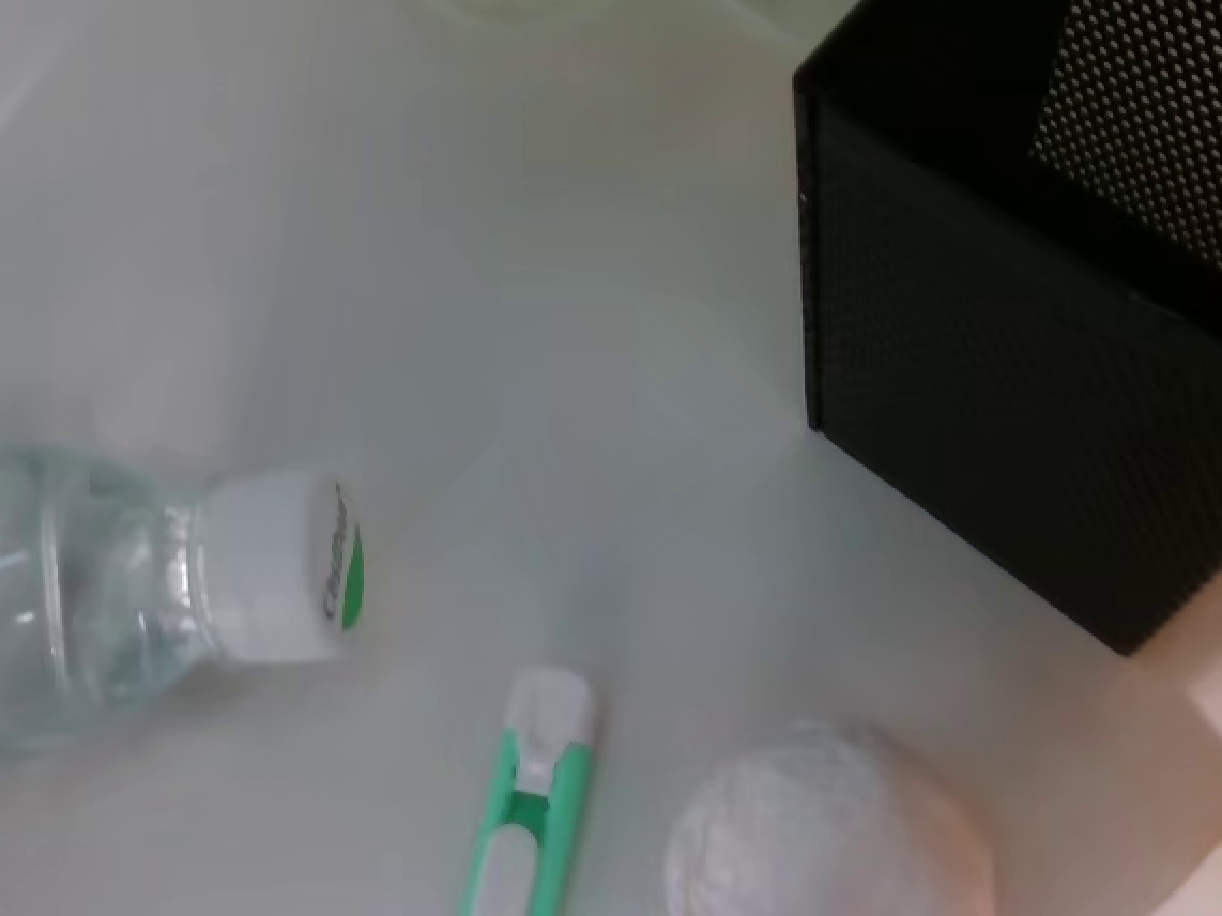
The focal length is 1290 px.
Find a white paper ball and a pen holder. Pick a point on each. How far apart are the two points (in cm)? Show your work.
White paper ball: pixel (831, 829), depth ≈ 22.1 cm
Pen holder: pixel (1026, 362), depth ≈ 16.7 cm
Difference across the image ≈ 7.9 cm
Depth difference = 22.1 - 16.7 = 5.4 cm
Total distance = √(difference across the image² + depth difference²) = √(7.9² + 5.4²) = 9.6 cm
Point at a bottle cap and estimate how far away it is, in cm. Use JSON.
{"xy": [283, 563], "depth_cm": 24.4}
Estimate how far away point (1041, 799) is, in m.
0.22
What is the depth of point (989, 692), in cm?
22.7
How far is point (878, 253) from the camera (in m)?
0.17
